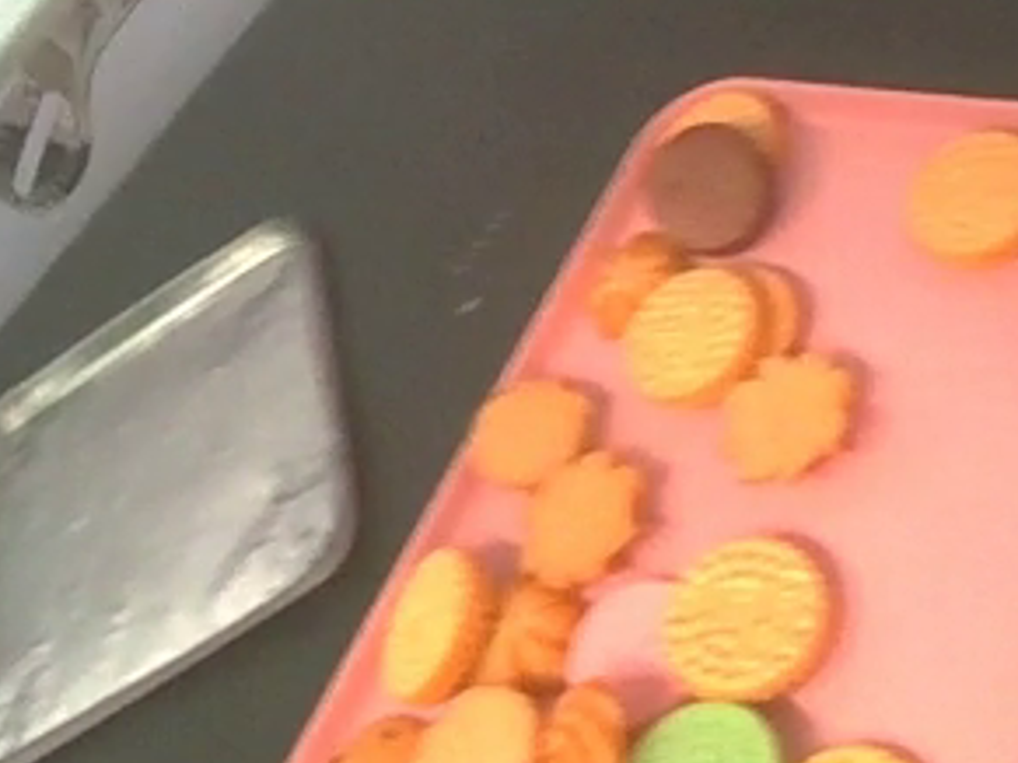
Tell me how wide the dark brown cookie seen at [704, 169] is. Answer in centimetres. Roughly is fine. about 4 cm
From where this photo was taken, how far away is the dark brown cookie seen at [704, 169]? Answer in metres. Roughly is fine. about 0.51 m
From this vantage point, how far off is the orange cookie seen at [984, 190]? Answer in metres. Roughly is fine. about 0.46 m
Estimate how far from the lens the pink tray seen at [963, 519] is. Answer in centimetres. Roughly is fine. about 41 cm
